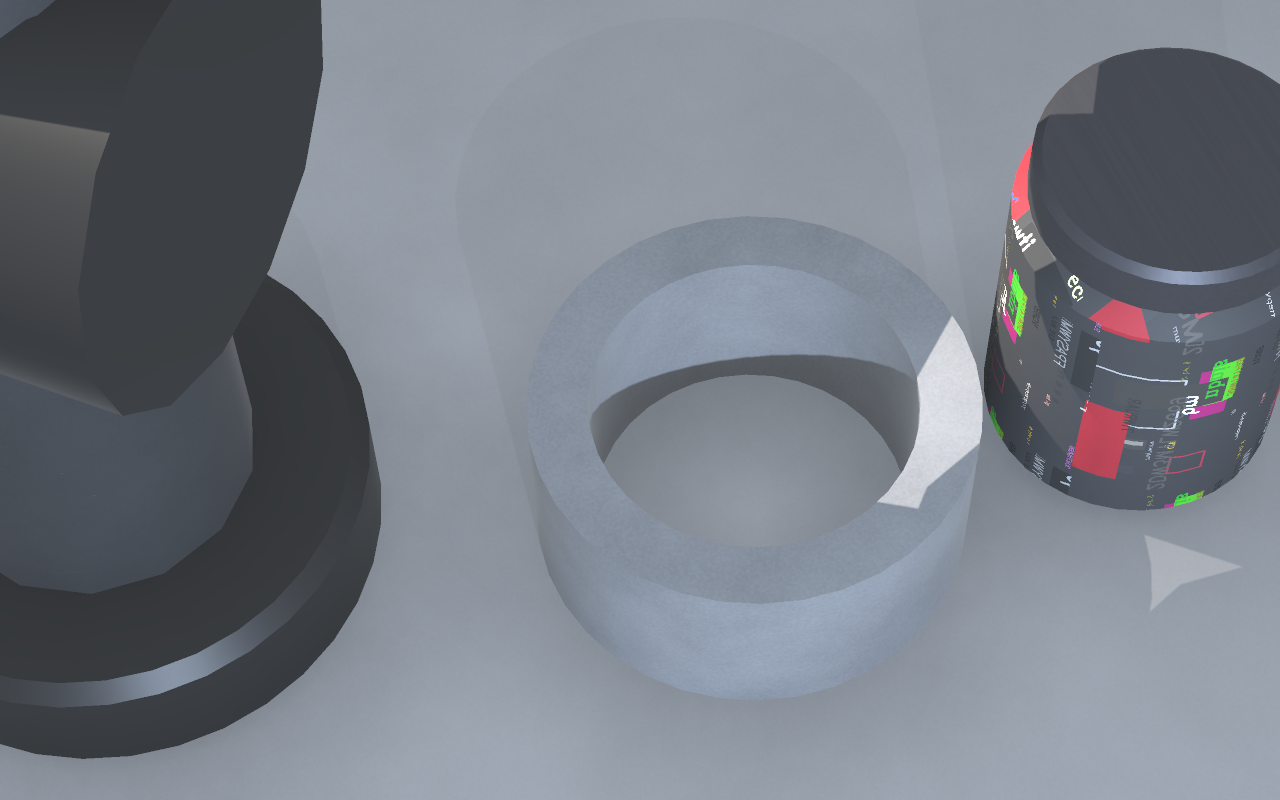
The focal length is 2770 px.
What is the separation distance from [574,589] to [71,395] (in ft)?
0.54

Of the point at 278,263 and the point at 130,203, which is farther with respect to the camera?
the point at 278,263

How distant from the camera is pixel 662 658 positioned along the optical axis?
2.090 ft

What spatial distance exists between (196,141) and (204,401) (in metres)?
0.10

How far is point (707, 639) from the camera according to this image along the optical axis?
2.038 ft

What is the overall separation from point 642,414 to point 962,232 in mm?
99

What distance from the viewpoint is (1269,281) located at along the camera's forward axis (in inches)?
23.39

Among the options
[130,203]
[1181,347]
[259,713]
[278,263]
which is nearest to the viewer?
[130,203]

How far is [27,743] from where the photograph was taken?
0.63 metres

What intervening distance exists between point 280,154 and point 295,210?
0.17 meters

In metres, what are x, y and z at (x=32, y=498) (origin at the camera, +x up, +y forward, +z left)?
(-0.021, 0.588, 0.129)

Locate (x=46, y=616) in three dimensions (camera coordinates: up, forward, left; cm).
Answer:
(-4.9, 62.0, 13.3)

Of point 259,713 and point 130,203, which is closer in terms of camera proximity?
point 130,203

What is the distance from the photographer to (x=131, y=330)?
1.664 feet

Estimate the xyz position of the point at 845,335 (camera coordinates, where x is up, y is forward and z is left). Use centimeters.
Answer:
(1.5, 66.3, -4.9)

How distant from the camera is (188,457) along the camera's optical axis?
0.60m

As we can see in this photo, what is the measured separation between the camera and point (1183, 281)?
1.925ft

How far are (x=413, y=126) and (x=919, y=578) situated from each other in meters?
0.20

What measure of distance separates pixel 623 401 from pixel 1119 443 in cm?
12.0

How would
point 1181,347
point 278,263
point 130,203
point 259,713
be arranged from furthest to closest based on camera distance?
point 278,263
point 259,713
point 1181,347
point 130,203

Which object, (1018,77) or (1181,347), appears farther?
(1018,77)

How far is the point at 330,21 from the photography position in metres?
0.76

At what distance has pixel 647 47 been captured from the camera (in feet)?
2.46
